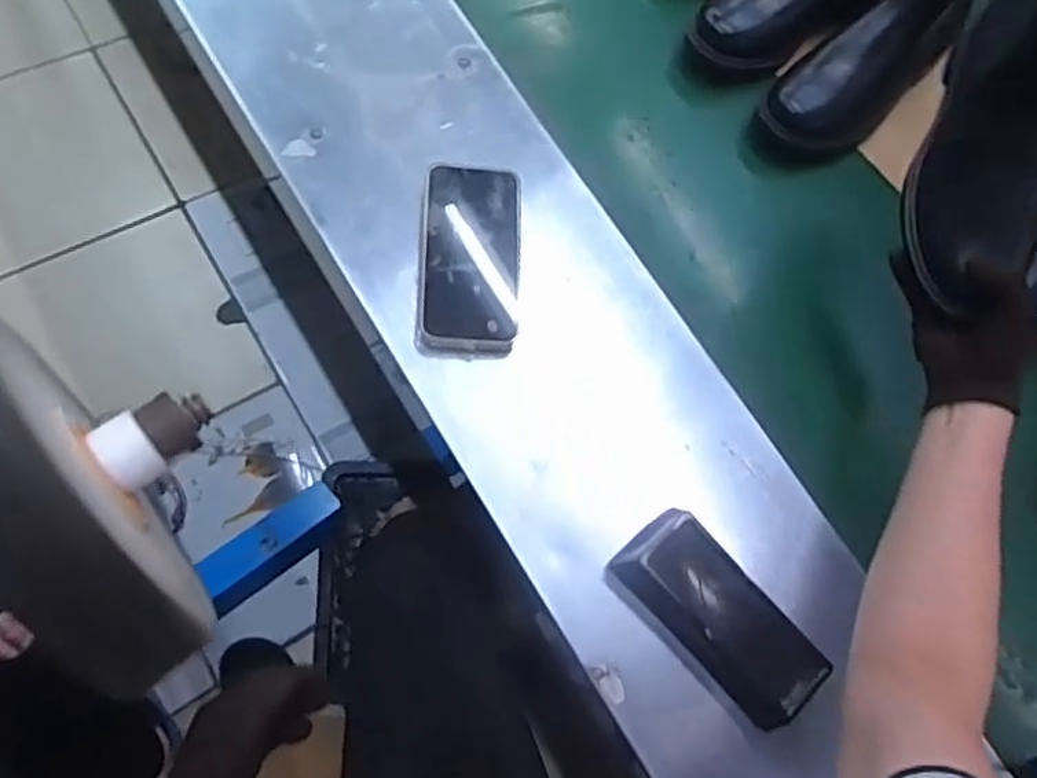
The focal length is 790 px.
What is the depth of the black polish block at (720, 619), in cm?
55.9
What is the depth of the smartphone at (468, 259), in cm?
64.5
